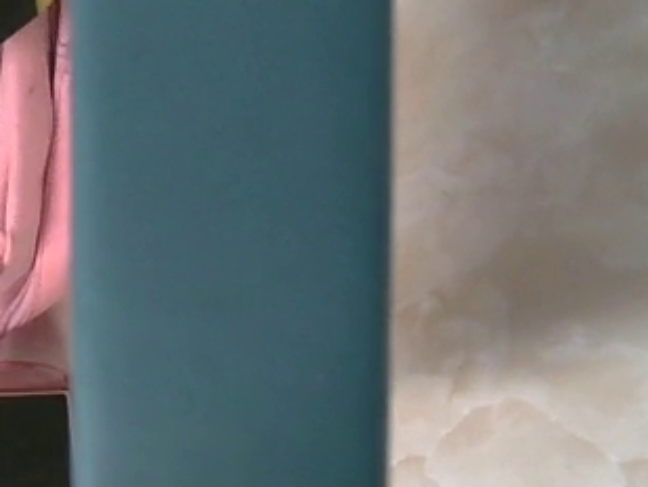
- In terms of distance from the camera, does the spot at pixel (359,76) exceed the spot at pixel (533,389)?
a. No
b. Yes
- a
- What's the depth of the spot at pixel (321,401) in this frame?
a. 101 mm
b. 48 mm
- b
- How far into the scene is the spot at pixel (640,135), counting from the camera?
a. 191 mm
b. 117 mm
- a
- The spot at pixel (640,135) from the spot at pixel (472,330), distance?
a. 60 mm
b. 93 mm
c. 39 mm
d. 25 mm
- a
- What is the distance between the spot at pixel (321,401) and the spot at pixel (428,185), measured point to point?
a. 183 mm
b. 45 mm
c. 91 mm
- a
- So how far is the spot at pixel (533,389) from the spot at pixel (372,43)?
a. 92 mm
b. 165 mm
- b
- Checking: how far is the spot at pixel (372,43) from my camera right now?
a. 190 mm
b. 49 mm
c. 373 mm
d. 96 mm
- b
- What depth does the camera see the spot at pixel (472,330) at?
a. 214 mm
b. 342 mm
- a
